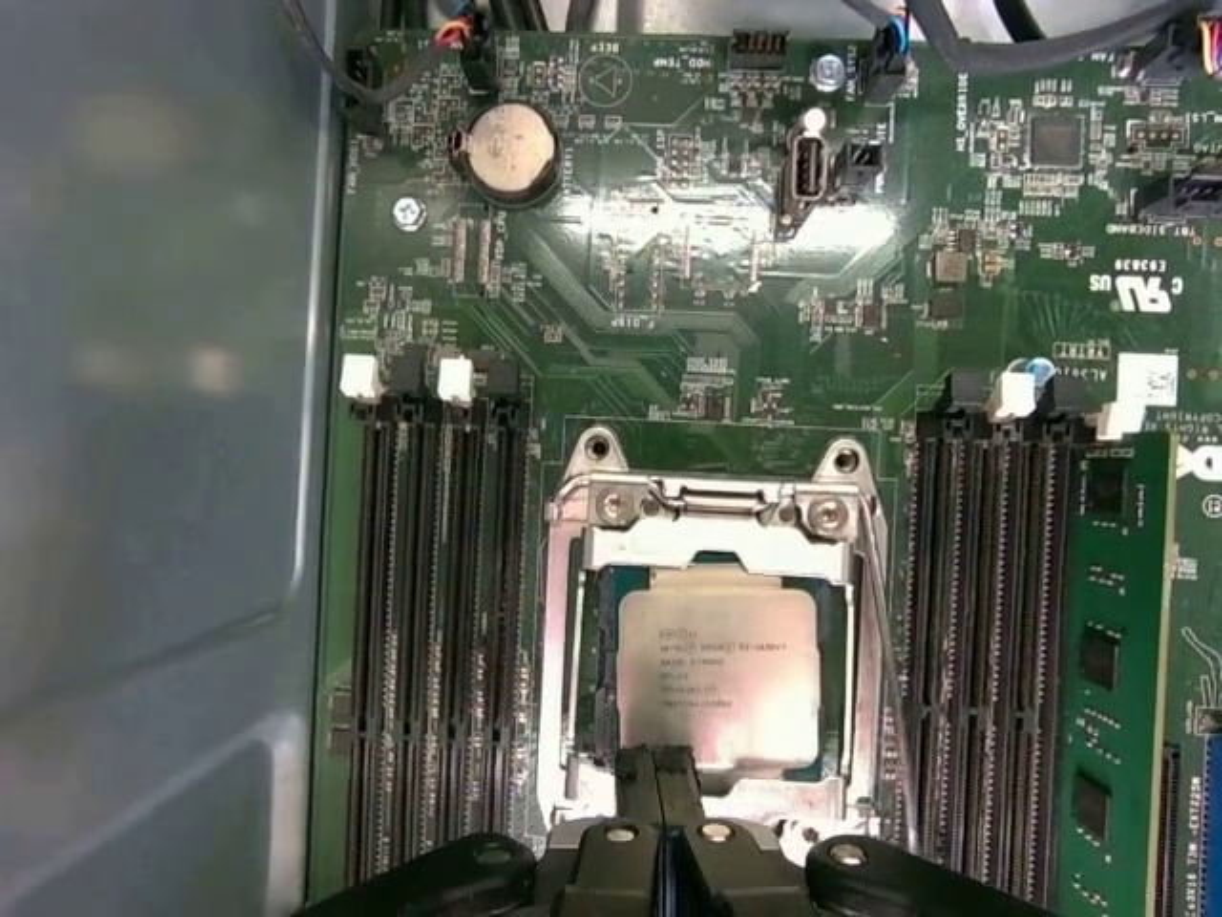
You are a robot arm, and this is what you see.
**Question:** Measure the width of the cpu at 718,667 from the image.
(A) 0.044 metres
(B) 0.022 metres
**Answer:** A

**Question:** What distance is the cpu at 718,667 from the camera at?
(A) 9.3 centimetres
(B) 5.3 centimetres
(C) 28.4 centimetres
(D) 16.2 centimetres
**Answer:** D

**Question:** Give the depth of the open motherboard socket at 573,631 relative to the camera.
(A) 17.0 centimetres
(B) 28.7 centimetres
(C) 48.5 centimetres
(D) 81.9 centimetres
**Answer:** A

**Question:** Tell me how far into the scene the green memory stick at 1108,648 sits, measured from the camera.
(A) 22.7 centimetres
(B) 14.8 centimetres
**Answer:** B

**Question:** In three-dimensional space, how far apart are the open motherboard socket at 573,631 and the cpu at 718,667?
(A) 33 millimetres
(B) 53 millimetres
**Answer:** A

